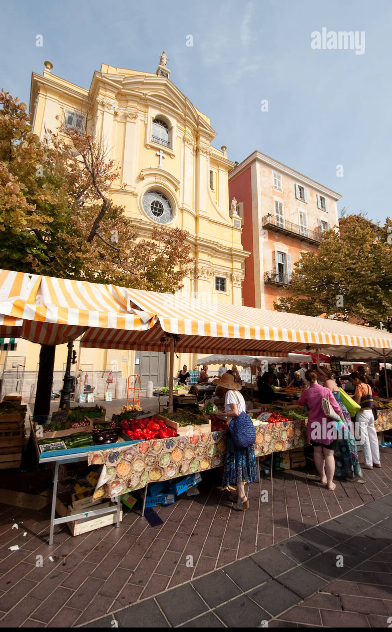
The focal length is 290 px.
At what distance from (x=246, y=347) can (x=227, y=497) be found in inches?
228

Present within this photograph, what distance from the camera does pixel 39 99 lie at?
59.7ft

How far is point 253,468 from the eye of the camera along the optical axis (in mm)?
4372

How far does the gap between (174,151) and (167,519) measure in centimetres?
2336

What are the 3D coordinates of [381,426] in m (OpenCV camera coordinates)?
(4.61, 2.76, 7.21)

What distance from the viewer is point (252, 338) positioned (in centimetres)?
495

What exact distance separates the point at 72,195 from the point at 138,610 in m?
9.96

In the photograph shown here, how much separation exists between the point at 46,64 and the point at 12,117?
18876mm

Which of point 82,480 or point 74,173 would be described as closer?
point 82,480

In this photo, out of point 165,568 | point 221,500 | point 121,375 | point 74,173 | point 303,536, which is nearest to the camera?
point 165,568

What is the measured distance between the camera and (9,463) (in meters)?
5.74

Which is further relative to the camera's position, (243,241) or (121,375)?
(243,241)

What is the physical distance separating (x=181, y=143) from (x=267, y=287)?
13320 mm

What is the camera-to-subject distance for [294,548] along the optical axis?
3387mm

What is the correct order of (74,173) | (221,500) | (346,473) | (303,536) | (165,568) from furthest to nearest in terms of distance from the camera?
(74,173), (346,473), (221,500), (303,536), (165,568)

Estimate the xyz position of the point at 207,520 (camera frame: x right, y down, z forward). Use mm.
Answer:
(152, 2850, 3927)

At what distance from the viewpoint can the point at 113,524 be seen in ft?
12.6

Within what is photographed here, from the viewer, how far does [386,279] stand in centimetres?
1583

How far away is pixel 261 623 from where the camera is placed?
2.31m

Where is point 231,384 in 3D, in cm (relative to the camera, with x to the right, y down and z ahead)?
(56, 110, 458)

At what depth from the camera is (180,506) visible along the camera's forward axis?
4.35m

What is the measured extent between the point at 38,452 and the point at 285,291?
22.2 metres
